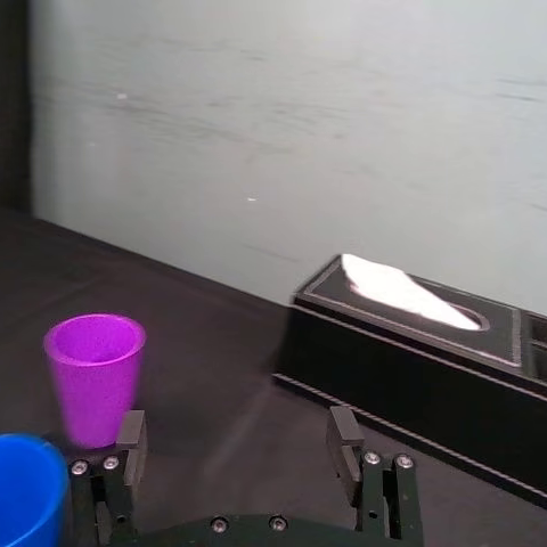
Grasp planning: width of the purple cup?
Probably around 5.6 cm.
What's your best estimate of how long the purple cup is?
I'd guess 9.5 cm.
